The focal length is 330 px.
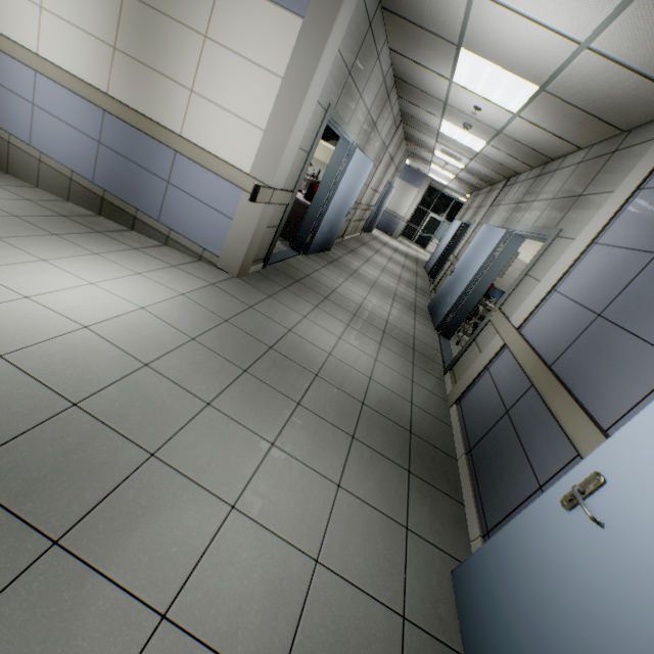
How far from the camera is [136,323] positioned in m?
2.49

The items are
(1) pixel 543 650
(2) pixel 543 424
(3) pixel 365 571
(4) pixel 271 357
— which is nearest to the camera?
(1) pixel 543 650

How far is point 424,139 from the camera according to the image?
8.73m

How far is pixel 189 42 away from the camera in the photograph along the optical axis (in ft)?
11.0

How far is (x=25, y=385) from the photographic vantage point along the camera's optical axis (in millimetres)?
1701

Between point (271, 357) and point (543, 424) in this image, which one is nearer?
point (543, 424)

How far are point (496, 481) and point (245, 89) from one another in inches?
166

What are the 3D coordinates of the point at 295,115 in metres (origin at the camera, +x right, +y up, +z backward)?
(-0.31, 2.12, -3.29)

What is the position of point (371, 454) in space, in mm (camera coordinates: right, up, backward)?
(339, -970, -2492)

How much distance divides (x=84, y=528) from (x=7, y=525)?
0.25 metres

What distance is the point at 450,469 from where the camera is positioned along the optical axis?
279cm

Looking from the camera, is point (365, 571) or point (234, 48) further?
point (234, 48)

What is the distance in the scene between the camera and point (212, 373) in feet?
7.95

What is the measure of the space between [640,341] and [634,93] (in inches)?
97.5

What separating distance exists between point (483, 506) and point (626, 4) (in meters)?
3.46

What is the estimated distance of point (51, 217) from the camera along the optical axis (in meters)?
3.67

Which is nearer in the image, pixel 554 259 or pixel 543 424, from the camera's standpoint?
pixel 543 424

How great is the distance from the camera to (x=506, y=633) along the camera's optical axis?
4.69ft

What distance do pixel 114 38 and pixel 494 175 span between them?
825cm

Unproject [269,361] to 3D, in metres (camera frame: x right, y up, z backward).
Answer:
(-0.51, -0.30, -2.88)

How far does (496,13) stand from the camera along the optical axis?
2.79 m

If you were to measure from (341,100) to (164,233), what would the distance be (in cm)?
278

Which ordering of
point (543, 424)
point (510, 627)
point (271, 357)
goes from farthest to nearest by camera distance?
point (271, 357) > point (543, 424) > point (510, 627)
